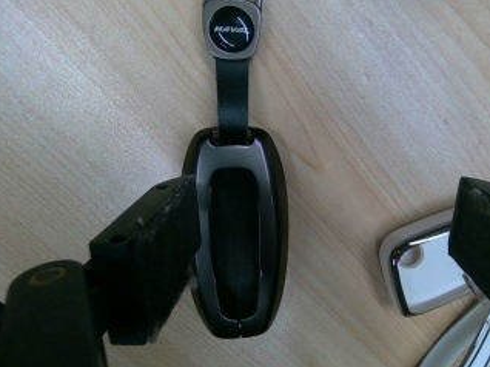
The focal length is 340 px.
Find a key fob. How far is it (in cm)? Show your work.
Position in the image: (239, 261)
Opposite edges: (232, 145), (245, 334)
Apparent size = √((245 − 232)² + (334 − 145)²) = 189 px
Actual size ≈ 7.6 cm
Distance = focal length × actual size ÷ apparent size = 340 × 7.6 ÷ 189 = 13.7 cm
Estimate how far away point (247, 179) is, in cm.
12.3
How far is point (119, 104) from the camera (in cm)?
12.6
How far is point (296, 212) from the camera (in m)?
0.145
